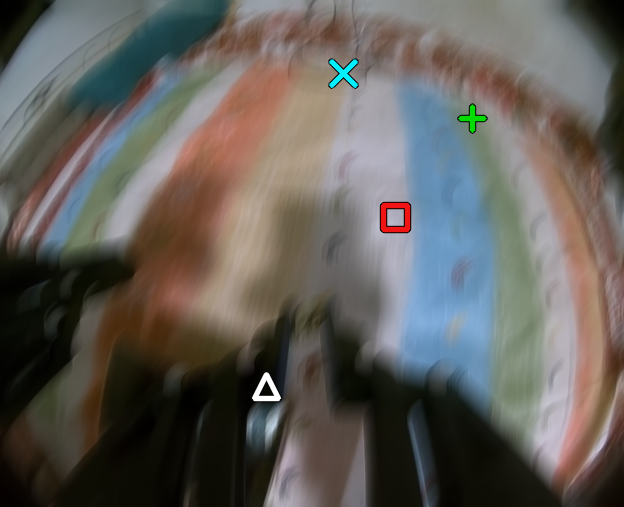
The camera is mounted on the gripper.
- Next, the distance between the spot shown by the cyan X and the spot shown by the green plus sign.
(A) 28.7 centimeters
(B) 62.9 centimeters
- A
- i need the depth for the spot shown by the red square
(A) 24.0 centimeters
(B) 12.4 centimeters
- A
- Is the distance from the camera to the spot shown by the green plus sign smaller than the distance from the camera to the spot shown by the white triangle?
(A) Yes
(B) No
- B
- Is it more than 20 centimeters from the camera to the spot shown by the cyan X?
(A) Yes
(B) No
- A
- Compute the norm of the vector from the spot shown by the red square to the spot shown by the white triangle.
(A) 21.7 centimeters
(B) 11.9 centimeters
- A
